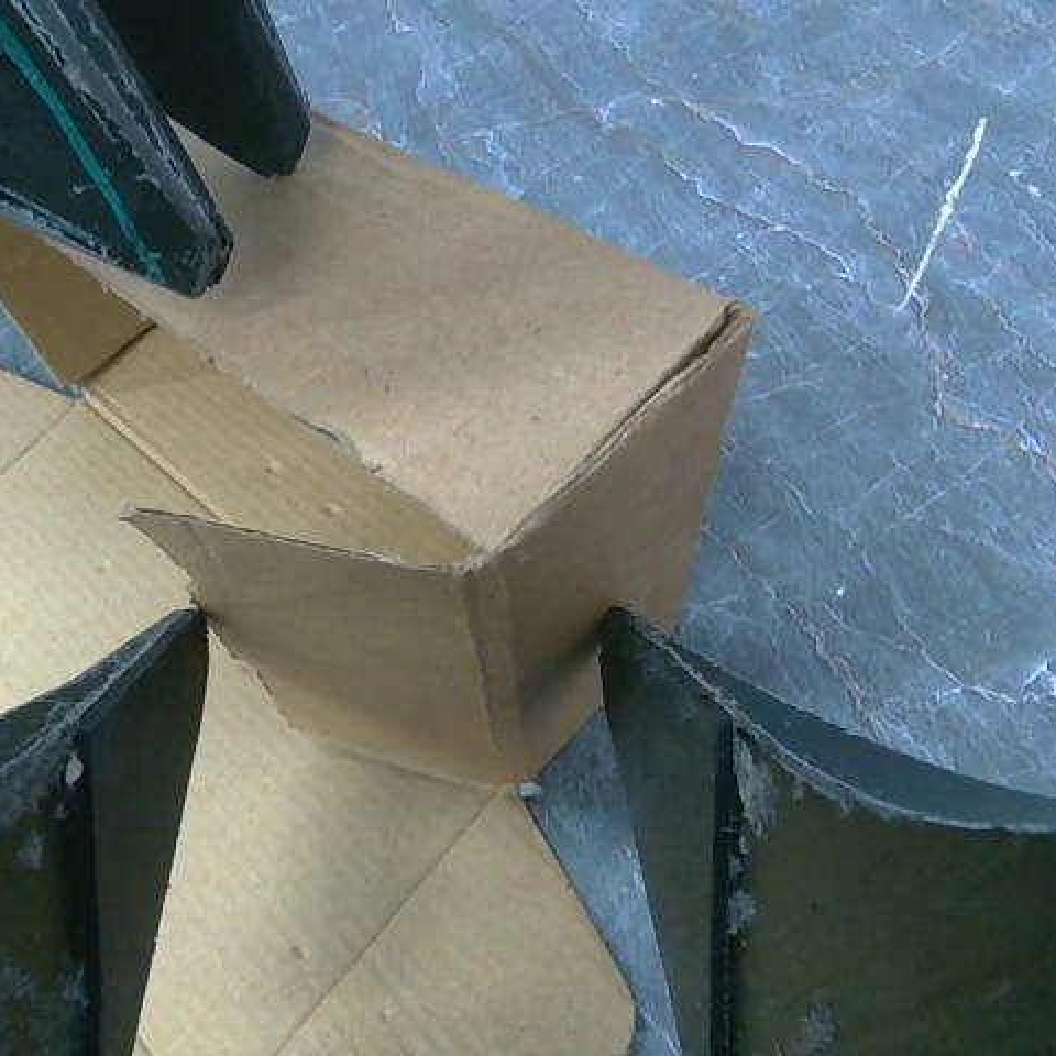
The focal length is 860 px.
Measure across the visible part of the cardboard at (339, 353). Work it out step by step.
Physical size ≈ 8.7 cm
Opposite edges: (217, 629), (423, 165)
Size in pixels = √((423 - 217)² + (629 - 165)²) = 508 px
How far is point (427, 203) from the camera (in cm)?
13.7
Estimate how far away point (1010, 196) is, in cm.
21.4
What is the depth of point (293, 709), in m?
0.181
